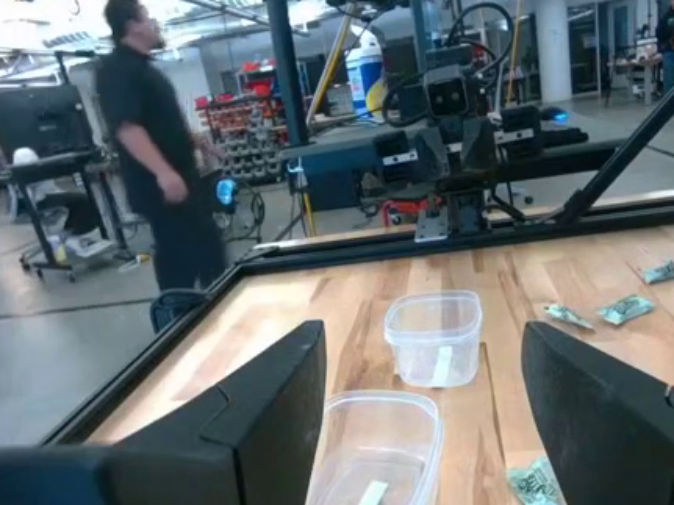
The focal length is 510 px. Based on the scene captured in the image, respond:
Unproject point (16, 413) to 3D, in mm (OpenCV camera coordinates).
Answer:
(-1275, 645, 2121)

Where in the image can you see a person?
(157,141)

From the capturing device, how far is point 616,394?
0.226ft

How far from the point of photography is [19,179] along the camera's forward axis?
3412 millimetres

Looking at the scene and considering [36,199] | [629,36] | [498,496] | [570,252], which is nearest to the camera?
[498,496]

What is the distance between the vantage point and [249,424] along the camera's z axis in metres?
0.064

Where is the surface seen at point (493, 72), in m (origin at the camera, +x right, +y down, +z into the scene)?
(0.181, -0.207, 0.571)

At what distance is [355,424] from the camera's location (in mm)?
356

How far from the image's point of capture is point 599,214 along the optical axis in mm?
605

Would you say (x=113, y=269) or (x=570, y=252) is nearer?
(x=570, y=252)

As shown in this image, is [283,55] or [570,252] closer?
[570,252]

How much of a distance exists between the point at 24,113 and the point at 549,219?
374.9 centimetres

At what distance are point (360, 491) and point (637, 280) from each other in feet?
1.038

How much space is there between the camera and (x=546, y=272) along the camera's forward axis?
497 mm

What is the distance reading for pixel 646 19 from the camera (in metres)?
3.211

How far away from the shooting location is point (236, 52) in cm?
382.5

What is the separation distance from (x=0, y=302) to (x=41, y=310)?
55.0 cm

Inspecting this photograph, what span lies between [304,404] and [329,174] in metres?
1.001
